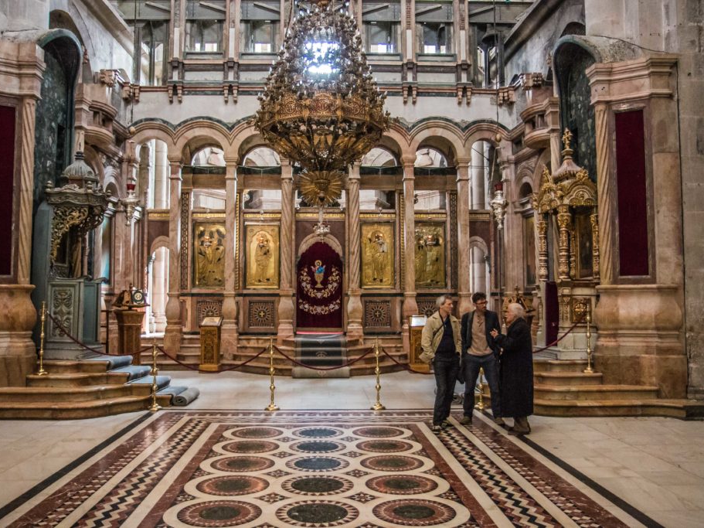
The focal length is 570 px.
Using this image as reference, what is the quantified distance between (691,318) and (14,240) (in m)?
9.23

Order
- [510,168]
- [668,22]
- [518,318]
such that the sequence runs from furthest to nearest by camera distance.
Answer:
[510,168] > [668,22] > [518,318]

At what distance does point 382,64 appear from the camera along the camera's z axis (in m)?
14.1

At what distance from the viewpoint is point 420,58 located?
14.5 m

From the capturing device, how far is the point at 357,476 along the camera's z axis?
15.6ft

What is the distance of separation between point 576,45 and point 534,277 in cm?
573

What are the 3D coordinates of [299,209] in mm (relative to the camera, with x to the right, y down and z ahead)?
(-1381, -1418, 14858)

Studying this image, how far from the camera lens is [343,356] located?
12.0 meters

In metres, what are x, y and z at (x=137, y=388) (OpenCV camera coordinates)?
(-2.97, 1.72, 7.79)

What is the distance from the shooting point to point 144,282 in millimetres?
14785

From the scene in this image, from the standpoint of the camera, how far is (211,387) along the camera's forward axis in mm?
9828

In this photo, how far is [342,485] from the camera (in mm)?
4503

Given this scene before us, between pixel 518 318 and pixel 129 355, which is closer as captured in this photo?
pixel 518 318

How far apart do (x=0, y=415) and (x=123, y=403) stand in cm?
141

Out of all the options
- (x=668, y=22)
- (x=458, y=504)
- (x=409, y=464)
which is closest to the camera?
(x=458, y=504)

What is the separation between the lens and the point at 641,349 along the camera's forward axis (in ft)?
25.5

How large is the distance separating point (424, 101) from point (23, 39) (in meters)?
8.89

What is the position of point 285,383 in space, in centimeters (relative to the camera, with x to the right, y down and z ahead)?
(-121, 218, 1029)

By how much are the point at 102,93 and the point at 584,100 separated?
30.0 ft

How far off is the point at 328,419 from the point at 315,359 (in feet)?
15.5

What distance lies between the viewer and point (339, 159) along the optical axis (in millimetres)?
7932

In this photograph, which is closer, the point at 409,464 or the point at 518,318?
the point at 409,464

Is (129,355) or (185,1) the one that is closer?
(129,355)
